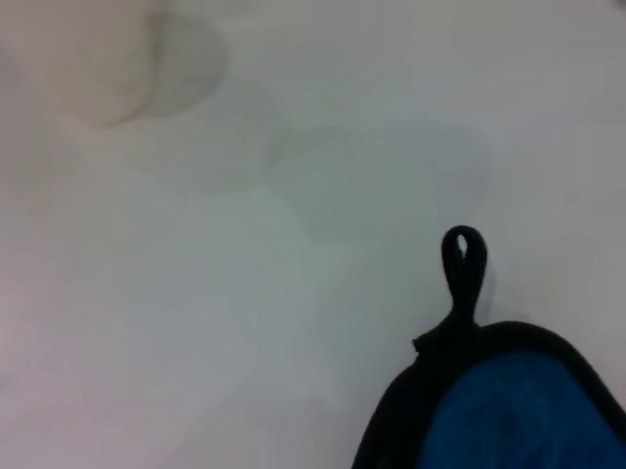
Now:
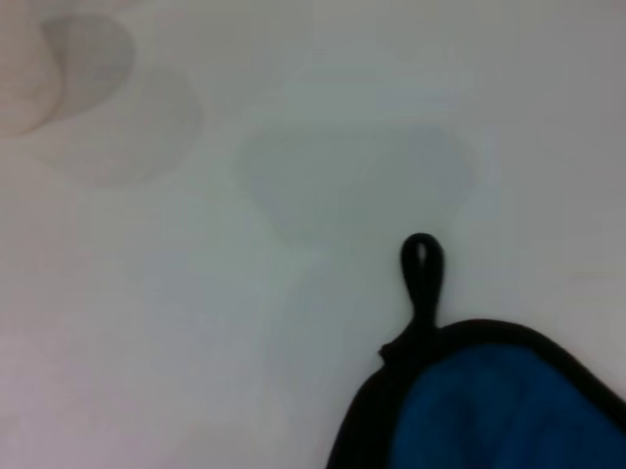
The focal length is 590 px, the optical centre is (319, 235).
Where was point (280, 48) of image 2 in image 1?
[368, 85]
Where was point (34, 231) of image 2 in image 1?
[107, 226]
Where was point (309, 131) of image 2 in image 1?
[386, 173]
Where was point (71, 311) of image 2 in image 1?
[132, 313]
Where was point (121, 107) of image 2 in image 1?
[206, 118]
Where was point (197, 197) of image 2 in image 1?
[268, 221]
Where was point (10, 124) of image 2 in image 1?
[98, 117]
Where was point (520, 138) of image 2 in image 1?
[597, 217]
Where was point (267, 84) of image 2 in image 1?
[351, 119]
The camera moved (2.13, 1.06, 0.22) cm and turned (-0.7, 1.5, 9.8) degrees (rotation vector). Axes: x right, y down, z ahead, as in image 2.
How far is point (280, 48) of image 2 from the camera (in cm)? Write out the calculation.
Match in image 1: (368, 85)
Lens distortion: small
Without the rotation = (368, 85) rotated by (0.7, -1.5, -9.8) degrees = (326, 73)
Disparity in x = 326 − 280 = 46 px
Pixels from centre = 326 − 319 = 7 px
Depth = (focal length × move right − pixels from centre × move ahead) ÷ disparity = (590 × 2.13 − 7 × 0.22) ÷ 46 = (1256.7 − 1.54) ÷ 46 = 1255.16 ÷ 46 = 27.3 cm
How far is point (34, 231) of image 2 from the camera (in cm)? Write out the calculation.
Match in image 1: (107, 226)
Lens distortion: small
Without the rotation = (107, 226) rotated by (0.7, -1.5, -9.8) degrees = (90, 257)
Disparity in x = 90 − 34 = 56 px
Pixels from centre = 90 − 319 = -229 px
Depth = (focal length × move right − pixels from centre × move ahead) ÷ disparity = (590 × 2.13 − (-229) × 0.22) ÷ 56 = (1256.7 − (-50.38)) ÷ 56 = 1307.08 ÷ 56 = 23.3 cm
